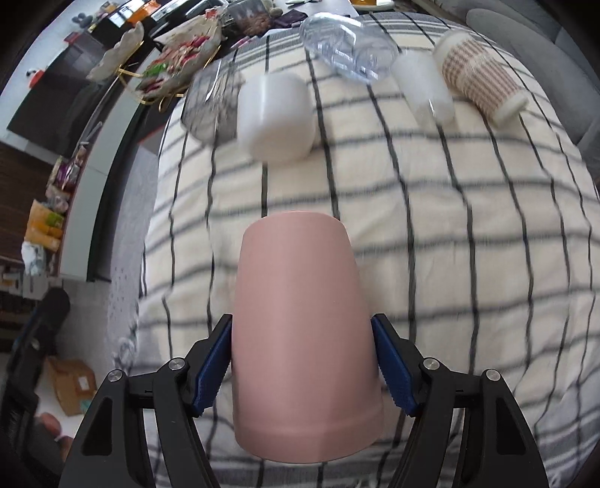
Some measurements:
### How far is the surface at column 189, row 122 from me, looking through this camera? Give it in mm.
approx. 179 mm

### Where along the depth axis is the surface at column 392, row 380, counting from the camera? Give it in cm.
approx. 7.8 cm

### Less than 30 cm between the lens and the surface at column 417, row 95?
yes

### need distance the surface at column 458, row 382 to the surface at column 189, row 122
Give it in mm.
approx. 273 mm

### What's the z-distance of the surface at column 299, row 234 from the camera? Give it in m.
approx. 0.097 m

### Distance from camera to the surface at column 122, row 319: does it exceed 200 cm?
no

